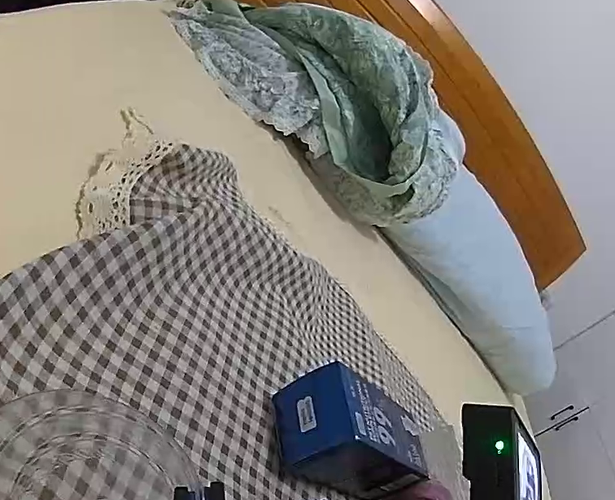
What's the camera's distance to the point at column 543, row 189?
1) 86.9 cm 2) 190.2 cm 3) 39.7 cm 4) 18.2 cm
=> 2) 190.2 cm
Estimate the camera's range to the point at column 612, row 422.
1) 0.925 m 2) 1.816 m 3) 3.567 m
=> 2) 1.816 m
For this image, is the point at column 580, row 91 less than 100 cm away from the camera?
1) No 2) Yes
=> 1) No
